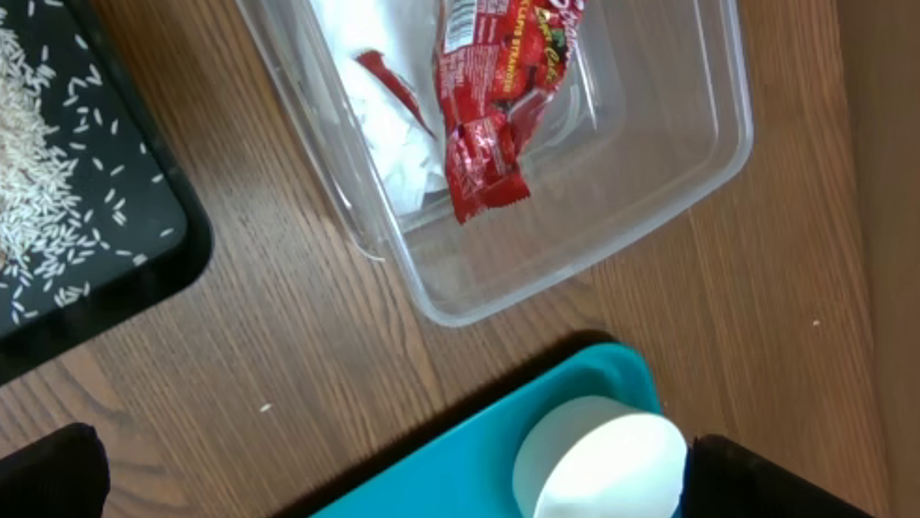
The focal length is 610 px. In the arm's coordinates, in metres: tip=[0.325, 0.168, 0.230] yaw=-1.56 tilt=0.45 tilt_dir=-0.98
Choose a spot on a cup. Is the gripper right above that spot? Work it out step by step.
Cup: at (601, 462)
Where the gripper would land: (223, 215)
Offset right in the image ≈ 0.218 m
Offset up in the image ≈ -0.162 m
Image right, in the arm's axes = (cos(yaw), sin(yaw)) = (cos(-1.56), sin(-1.56)) = (0.011, -1.000)
Image up, in the arm's axes = (-sin(yaw), cos(yaw)) = (1.000, 0.011)
Move = offset right * image right + offset up * image up = 0.218 * (0.011, -1.000) + (-0.162) * (1.000, 0.011) = (-0.160, -0.220) m
Goal = tip + move = (0.325, 0.168) + (-0.160, -0.220) = (0.165, -0.052) m
Length of the move = sqrt((-0.160)^2 + (-0.220)^2) = 0.272 m
Lined up (within 0.02 m)? 0.272 >= 0.02, so no
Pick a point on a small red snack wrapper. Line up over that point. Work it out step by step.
Small red snack wrapper: at (513, 6)
Where the gripper would land: (223, 215)
Offset right in the image ≈ 0.120 m
Offset up in the image ≈ 0.099 m
Image right, in the arm's axes = (cos(yaw), sin(yaw)) = (cos(-1.56), sin(-1.56)) = (0.011, -1.000)
Image up, in the arm's axes = (-sin(yaw), cos(yaw)) = (1.000, 0.011)
Move = offset right * image right + offset up * image up = 0.120 * (0.011, -1.000) + 0.099 * (1.000, 0.011) = (0.100, -0.119) m
Goal = tip + move = (0.325, 0.168) + (0.100, -0.119) = (0.425, 0.049) m
Length of the move = sqrt(0.100^2 + (-0.119)^2) = 0.155 m
Lined up before moving (within 0.02 m)? 0.155 >= 0.02, so no
